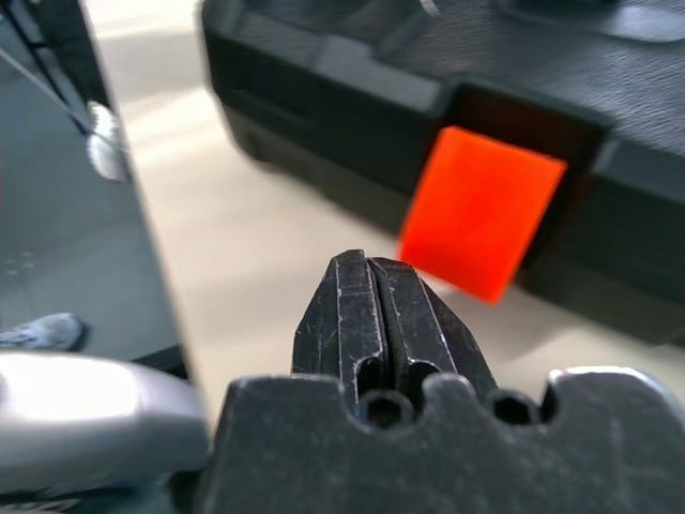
Do you see an orange latch anywhere? Yes or no?
=> yes
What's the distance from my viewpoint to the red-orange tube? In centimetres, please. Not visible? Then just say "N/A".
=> N/A
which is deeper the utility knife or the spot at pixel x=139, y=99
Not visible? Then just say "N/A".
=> N/A
